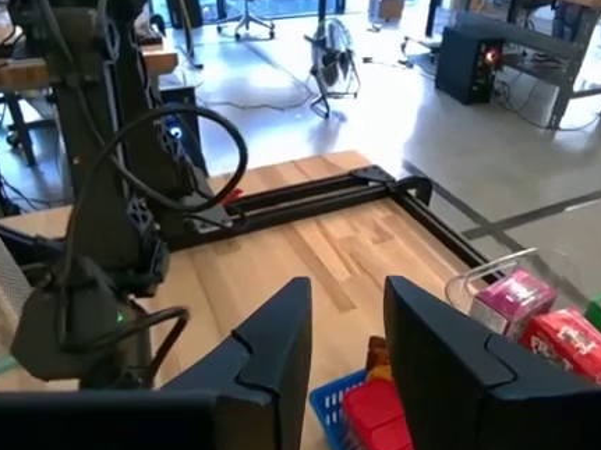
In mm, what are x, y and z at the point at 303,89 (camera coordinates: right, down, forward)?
(26, -1108, 3727)

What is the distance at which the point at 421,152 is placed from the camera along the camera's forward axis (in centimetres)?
284.1

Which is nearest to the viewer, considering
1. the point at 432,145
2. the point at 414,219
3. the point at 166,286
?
the point at 166,286

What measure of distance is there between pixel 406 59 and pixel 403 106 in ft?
3.976

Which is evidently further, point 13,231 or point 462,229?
point 462,229

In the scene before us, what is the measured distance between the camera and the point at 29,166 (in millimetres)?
2579

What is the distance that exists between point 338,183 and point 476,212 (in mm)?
1719

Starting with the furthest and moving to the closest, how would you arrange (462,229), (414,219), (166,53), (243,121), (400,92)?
(400,92) > (243,121) > (462,229) > (166,53) > (414,219)

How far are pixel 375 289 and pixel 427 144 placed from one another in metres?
2.523

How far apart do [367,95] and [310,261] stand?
3235mm

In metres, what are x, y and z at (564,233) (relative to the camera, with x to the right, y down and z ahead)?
(1.267, 0.040, 2.137)

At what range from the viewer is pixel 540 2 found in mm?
3305

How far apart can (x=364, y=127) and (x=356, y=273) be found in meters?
2.650

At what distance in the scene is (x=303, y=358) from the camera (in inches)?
3.33

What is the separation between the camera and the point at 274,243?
67.6cm

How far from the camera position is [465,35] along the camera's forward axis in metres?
3.312

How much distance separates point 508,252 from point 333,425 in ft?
6.052

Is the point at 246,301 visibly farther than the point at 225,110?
No

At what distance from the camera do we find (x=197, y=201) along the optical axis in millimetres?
677

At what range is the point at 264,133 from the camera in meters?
3.066

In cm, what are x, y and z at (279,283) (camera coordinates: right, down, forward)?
(-2.7, 7.7, 60.5)

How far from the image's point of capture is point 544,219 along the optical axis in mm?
2238

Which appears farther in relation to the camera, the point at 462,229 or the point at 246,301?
the point at 462,229
